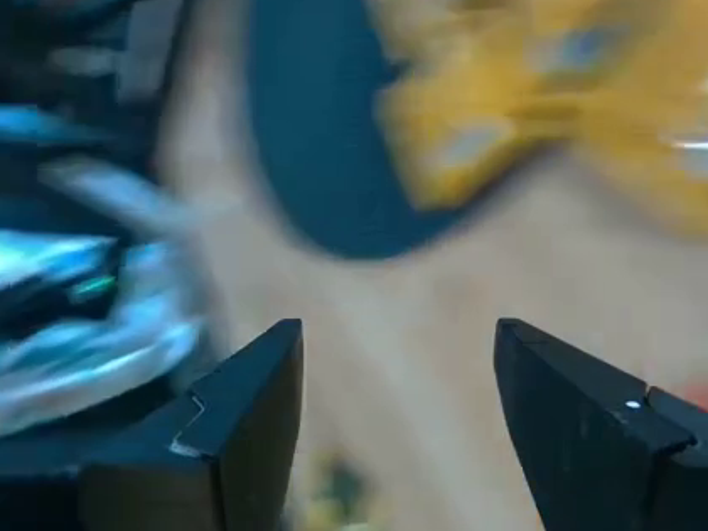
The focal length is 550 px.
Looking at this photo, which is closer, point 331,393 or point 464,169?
point 464,169

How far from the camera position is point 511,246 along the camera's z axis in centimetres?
23.3

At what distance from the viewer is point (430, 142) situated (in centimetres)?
26.4

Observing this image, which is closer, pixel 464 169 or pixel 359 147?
pixel 464 169

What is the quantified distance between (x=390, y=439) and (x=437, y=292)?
0.087 m

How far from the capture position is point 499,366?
0.105m

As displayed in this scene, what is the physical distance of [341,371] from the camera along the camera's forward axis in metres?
0.334

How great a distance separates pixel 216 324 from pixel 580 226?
0.356 meters

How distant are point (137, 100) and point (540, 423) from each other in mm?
615

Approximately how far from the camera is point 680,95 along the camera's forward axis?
6.59 inches

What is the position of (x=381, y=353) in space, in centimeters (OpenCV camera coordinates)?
(1.5, 4.8, 30.3)

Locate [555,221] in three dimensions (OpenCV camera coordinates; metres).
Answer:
(0.080, -0.017, 0.216)

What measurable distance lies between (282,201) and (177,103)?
0.891 ft

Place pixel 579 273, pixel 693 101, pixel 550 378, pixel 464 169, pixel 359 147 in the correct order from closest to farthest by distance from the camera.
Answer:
pixel 550 378, pixel 693 101, pixel 579 273, pixel 464 169, pixel 359 147

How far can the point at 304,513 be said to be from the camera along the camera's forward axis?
0.362 m

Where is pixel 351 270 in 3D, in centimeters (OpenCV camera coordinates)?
(-0.1, 0.3, 32.6)

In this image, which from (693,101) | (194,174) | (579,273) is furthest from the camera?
(194,174)

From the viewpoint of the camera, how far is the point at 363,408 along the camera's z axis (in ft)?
1.032

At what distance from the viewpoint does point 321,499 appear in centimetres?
34.6

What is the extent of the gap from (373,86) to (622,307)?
18.4 centimetres

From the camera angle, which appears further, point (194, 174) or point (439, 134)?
point (194, 174)

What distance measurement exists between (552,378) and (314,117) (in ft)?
1.000

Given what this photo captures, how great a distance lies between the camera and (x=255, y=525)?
2.93 inches
